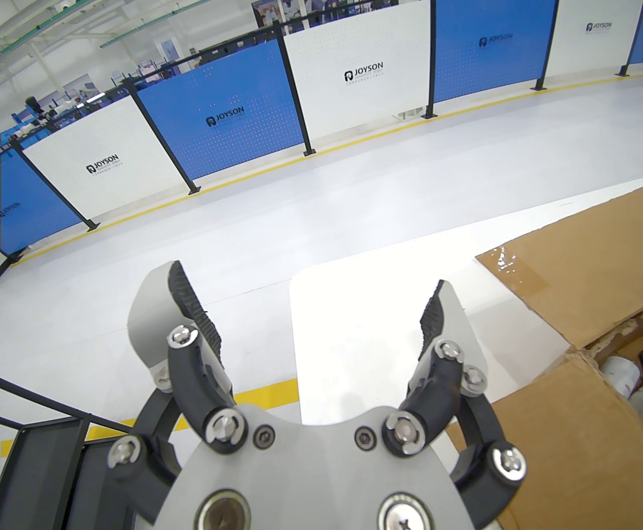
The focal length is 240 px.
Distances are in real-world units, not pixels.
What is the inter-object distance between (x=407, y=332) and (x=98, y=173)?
11.155 ft

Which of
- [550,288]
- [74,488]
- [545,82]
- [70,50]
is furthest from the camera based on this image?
[70,50]

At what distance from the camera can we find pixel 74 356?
57.60 inches

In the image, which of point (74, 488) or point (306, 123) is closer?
point (74, 488)

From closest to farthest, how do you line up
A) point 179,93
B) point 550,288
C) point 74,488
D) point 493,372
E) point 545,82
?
point 550,288 → point 493,372 → point 74,488 → point 179,93 → point 545,82

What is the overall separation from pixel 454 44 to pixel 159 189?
3.438 meters

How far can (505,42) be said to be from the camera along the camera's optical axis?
7.222ft

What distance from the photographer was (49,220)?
2.659 meters

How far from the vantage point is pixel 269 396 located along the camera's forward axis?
109.6 centimetres

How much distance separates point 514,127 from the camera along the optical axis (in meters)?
2.118

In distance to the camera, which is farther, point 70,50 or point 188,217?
point 70,50

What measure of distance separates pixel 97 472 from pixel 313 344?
1.246 metres

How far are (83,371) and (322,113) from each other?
2.894 metres

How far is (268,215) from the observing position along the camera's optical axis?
2012mm

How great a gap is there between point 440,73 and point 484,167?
1339 mm

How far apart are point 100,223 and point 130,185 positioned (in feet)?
2.256

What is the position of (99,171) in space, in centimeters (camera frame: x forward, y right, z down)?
(244.7, -226.7, -105.1)

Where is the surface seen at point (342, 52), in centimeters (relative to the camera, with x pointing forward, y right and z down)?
(211.7, 29.2, -200.2)

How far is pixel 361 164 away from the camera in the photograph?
2.238m

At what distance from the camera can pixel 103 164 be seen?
2405mm

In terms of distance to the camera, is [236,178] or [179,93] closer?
[179,93]

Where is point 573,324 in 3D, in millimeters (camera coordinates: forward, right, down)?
(187, 222, 46)

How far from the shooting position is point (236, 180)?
2673mm
